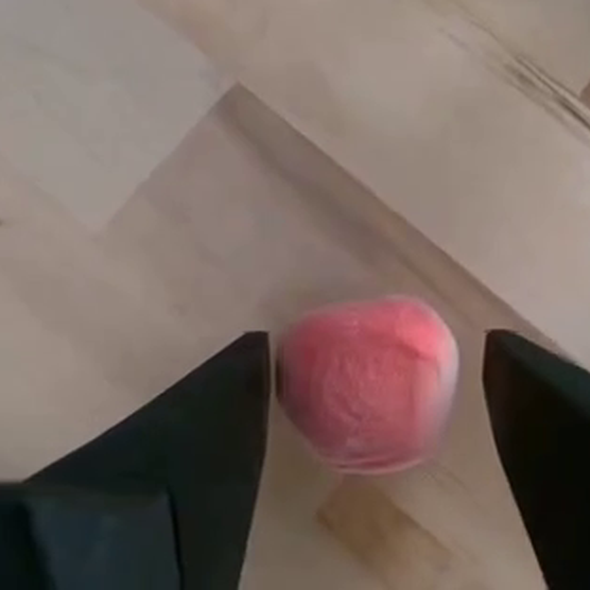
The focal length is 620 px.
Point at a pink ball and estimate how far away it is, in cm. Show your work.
Position in the image: (367, 356)
Endpoints: (278, 385), (454, 385)
Span in pixels = 454 − 278 = 176 px
Physical span ≈ 2.8 cm
Distance from the camera = focal length × physical span ÷ span in pixels = 620 × 2.8 ÷ 176 = 9.9 cm
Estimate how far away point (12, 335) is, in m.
0.121
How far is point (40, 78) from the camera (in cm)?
12.9
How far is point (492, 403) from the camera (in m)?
0.100
